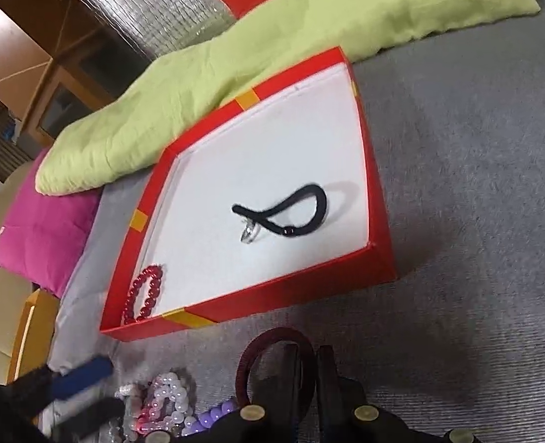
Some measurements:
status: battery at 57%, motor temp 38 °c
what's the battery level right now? the battery is at 57%.
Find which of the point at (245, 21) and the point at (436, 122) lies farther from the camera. the point at (245, 21)
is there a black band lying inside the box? yes, there's a black looped band lying on the white inside of the box.
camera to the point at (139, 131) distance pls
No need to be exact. 42 cm
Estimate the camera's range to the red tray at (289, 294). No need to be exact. 15 cm
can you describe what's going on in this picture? a shallow box with red sides and a white inside sits on a grey fabric surface, with a few bands and beaded loops in and around it. there's a yellow-green cushion or cloth behind it and a bright pink cushion off to the left. dark gripper parts show along the bottom edge.
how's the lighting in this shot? fairly soft and a bit dim
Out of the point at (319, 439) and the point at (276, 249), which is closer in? the point at (319, 439)
